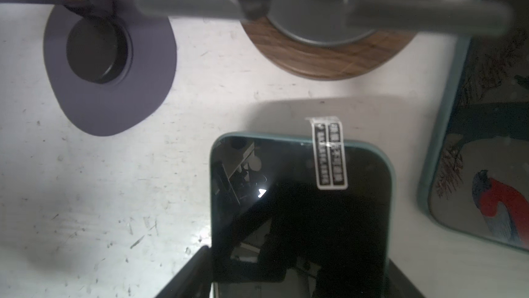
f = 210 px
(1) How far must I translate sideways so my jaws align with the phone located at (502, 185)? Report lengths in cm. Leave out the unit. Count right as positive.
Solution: +8.3
